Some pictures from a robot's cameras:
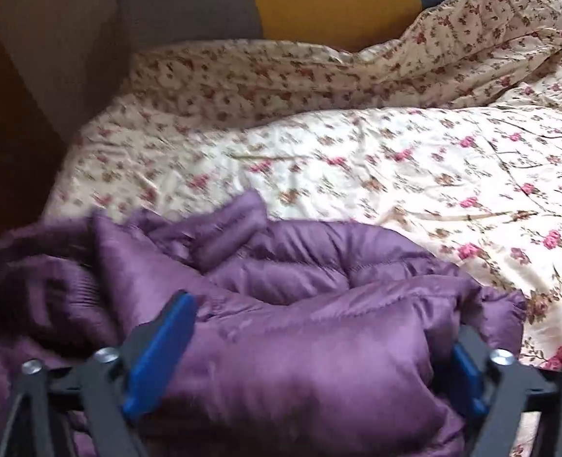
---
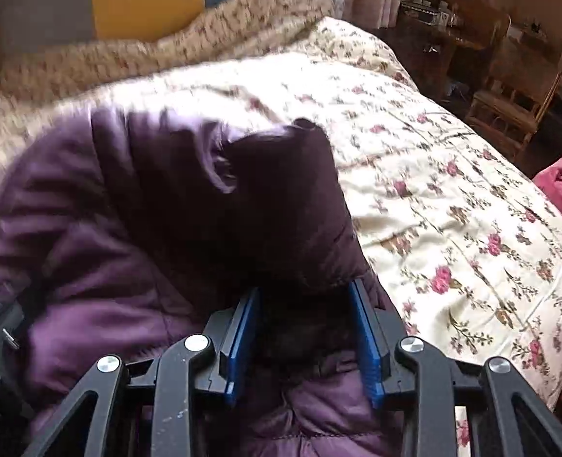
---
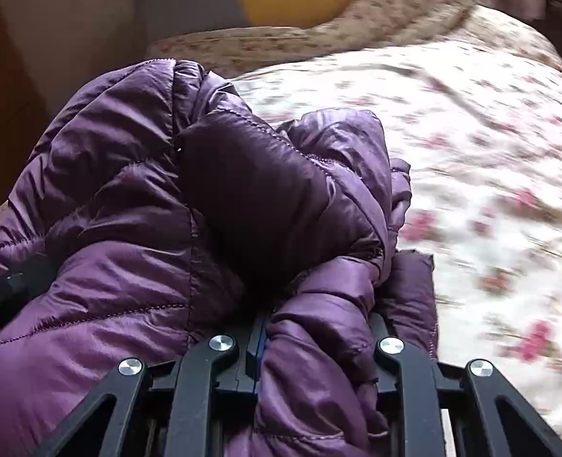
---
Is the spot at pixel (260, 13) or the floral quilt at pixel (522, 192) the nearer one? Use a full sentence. Between the spot at pixel (260, 13) and the floral quilt at pixel (522, 192), the one more in the foreground is the floral quilt at pixel (522, 192).
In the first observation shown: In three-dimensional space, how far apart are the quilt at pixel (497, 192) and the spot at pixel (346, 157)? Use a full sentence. In the real scene, the quilt at pixel (497, 192) and the spot at pixel (346, 157) are separated by 20.2 centimeters, point to point.
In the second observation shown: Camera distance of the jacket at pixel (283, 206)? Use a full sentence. The photo places the jacket at pixel (283, 206) at a depth of 9.8 centimeters.
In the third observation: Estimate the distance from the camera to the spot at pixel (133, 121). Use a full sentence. The camera depth at the spot at pixel (133, 121) is 12.1 centimeters.
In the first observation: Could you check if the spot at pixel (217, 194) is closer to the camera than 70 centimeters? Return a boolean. true
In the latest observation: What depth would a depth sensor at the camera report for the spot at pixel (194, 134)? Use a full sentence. From where the picture was taken, the spot at pixel (194, 134) is about 10.3 centimeters away.
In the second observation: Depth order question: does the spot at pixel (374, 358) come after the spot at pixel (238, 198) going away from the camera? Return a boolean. false
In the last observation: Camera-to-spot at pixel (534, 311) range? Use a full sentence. The camera sees the spot at pixel (534, 311) at a depth of 14.5 centimeters.
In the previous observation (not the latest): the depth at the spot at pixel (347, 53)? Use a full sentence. The range from the camera to the spot at pixel (347, 53) is 78.3 centimeters.
